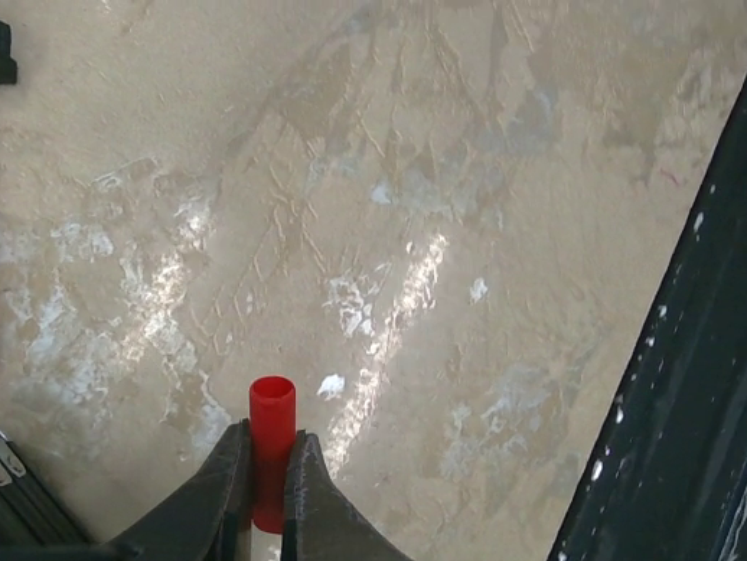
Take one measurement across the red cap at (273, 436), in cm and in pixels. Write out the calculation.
Physical span ≈ 4.0 cm
Edges: (273, 375), (273, 532)
Span in pixels = 532 − 375 = 157 px
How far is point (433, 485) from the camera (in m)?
0.214
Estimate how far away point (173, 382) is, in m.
0.202
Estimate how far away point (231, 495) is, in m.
0.097
